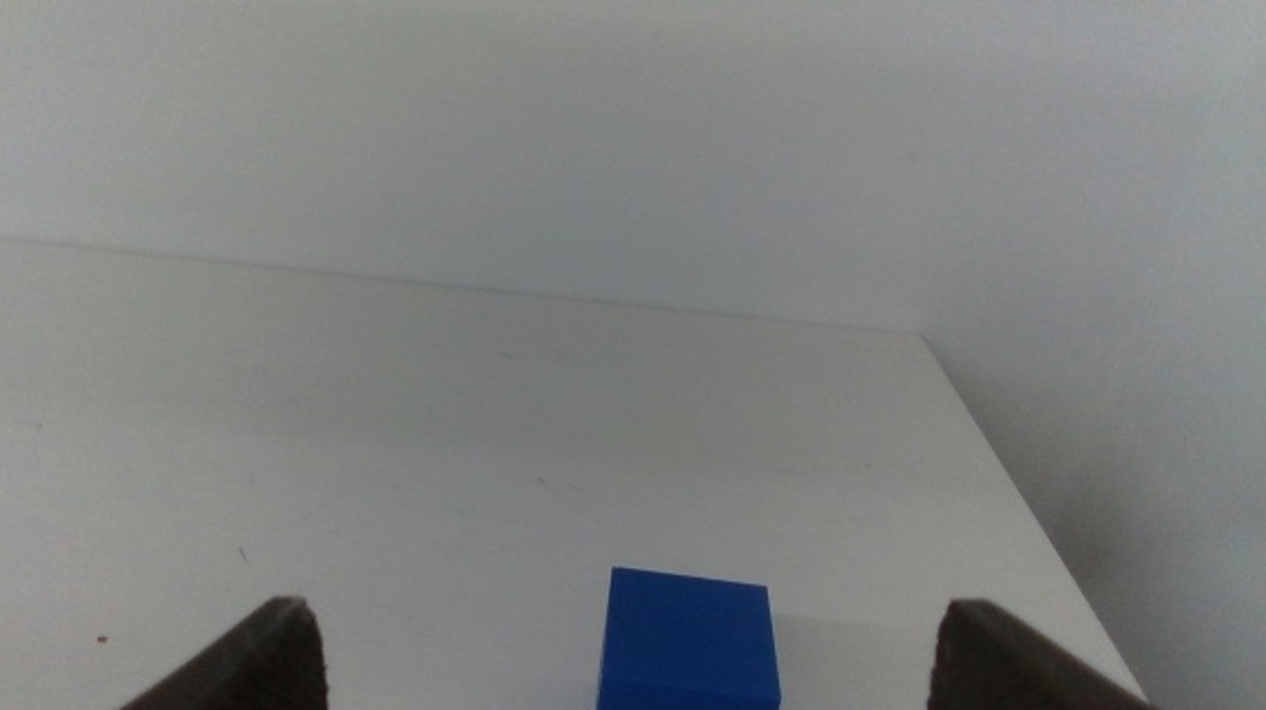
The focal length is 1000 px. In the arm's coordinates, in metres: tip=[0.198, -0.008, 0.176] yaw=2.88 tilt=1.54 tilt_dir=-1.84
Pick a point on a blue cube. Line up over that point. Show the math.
Blue cube: at (691, 693)
Where the gripper would land: below the picture
Gap right in the picture ≈ 0.030 m
Gap up in the picture ≈ 0.118 m
Picture right, in the arm's axes = (cos(yaw), sin(yaw)) = (cos(2.88), sin(2.88)) = (-0.966, 0.259)
Picture up, in the arm's axes = (-sin(yaw), cos(yaw)) = (-0.259, -0.966)
Move = gap right × picture right + gap up × picture up = 0.030 × (-0.966, 0.259) + 0.118 × (-0.259, -0.966) = (-0.060, -0.106) m
New position = tip + move = (0.198, -0.008) + (-0.060, -0.106) = (0.138, -0.114) m
Length of the move = √((-0.060)² + (-0.106)²) = 0.122 m
Lined up to begin with (within 0.02 m)? 0.122 ≥ 0.02, so no
